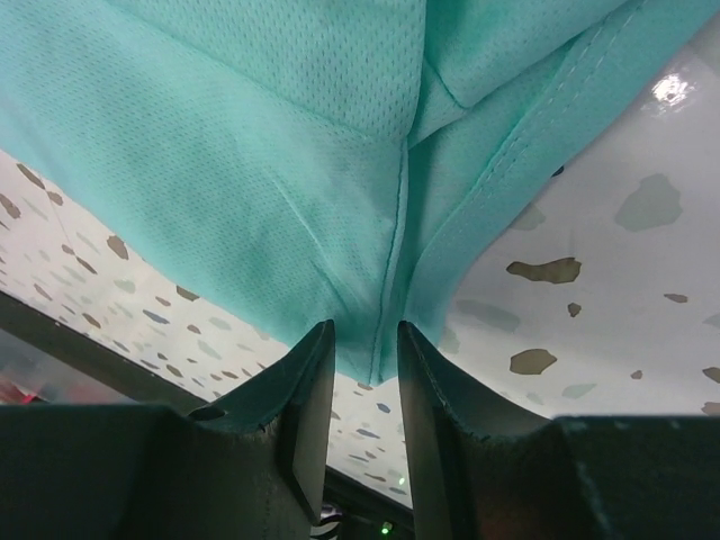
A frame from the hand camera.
The z-distance from the camera to the spot at (353, 506) is 38.3 cm.
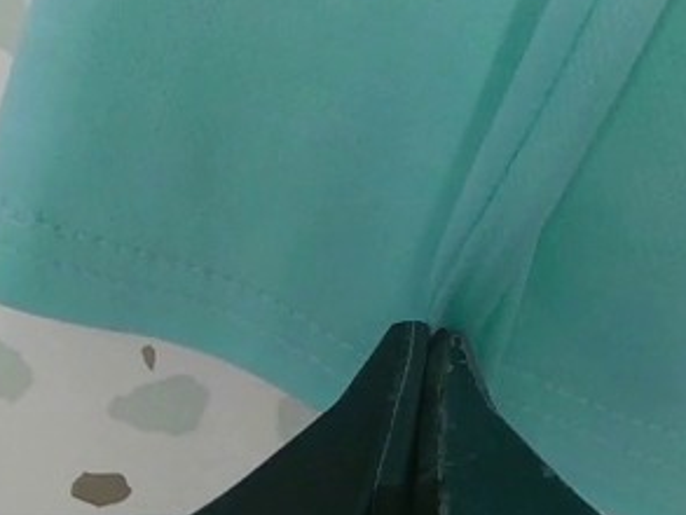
The z-distance from the camera to the spot at (55, 10) is 17.0 cm.
